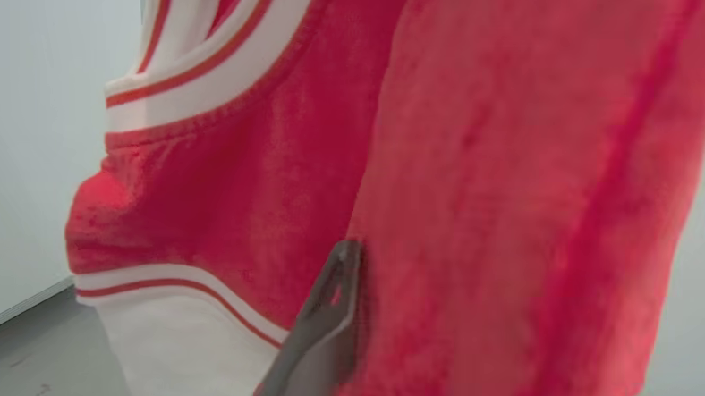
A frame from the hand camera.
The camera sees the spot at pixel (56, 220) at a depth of 61 cm.
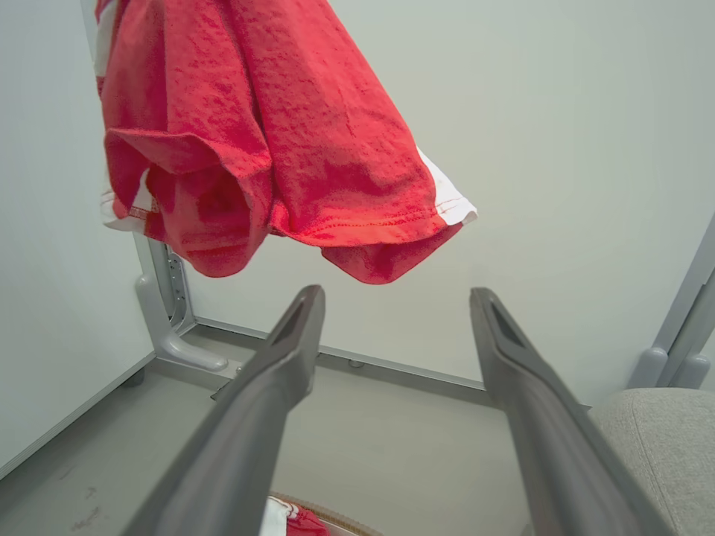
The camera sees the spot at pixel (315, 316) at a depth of 10 cm.
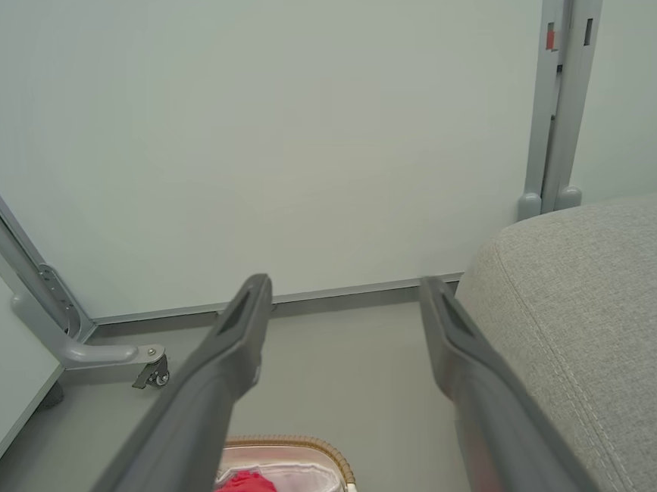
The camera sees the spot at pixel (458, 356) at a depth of 8 cm.
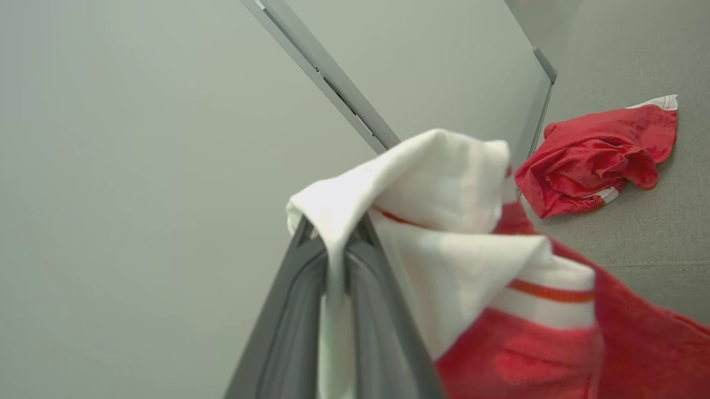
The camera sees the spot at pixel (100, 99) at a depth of 42 cm.
